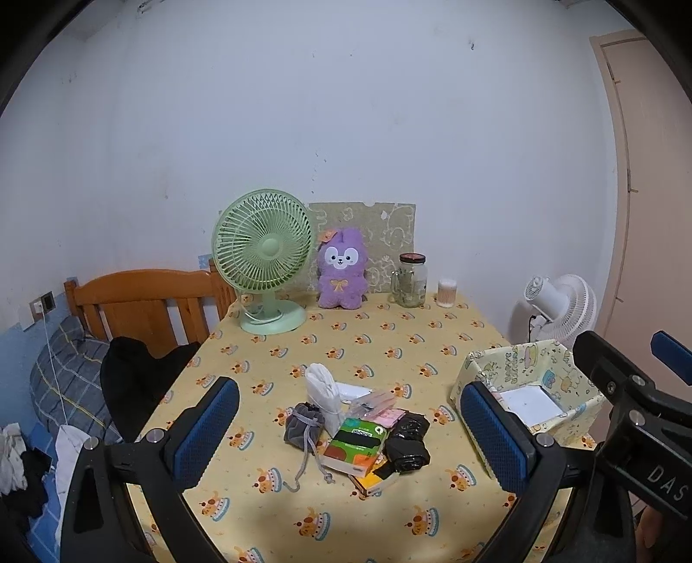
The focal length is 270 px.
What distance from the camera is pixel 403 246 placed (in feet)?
2.607

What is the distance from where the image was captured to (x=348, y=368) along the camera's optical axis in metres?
0.486

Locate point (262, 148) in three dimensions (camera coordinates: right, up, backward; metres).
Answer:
(-0.253, 0.452, -0.656)

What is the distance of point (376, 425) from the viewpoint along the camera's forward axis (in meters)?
0.302

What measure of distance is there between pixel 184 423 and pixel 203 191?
32.60 inches

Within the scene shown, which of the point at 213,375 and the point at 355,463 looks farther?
the point at 213,375

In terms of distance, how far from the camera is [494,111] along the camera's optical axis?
24.33 inches

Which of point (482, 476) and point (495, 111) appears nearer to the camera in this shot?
point (482, 476)

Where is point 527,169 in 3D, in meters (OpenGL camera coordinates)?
(0.632, 0.470, -0.695)

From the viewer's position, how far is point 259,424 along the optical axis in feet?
1.150

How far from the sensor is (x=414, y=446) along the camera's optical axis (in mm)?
263

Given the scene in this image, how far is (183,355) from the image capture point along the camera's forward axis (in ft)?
2.754

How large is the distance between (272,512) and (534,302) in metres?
0.884

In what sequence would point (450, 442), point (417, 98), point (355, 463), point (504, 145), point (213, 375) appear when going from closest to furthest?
point (355, 463) → point (450, 442) → point (213, 375) → point (417, 98) → point (504, 145)

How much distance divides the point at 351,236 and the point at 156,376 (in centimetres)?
81.2

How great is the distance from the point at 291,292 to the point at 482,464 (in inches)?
27.63

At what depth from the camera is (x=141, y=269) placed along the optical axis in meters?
0.756
